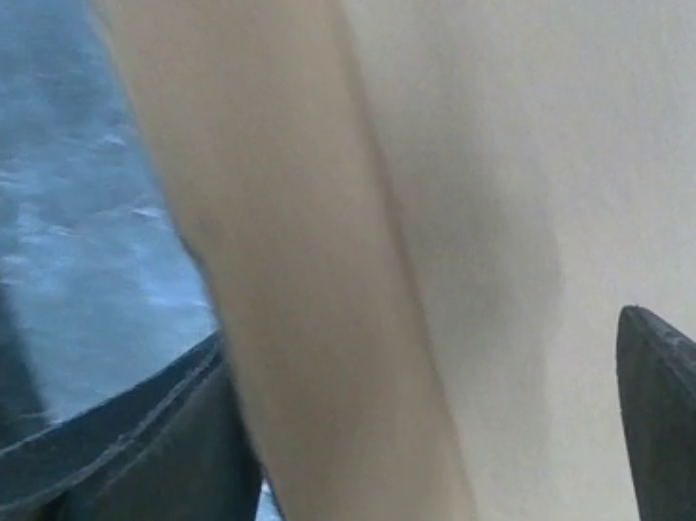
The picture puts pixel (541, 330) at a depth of 21 cm.
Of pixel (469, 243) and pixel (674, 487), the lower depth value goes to pixel (674, 487).
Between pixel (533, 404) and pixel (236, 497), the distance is 10 cm.
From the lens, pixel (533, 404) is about 21 cm away.
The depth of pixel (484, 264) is 21 cm.
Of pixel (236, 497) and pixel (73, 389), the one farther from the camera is pixel (73, 389).
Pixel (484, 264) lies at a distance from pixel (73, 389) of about 11 cm.
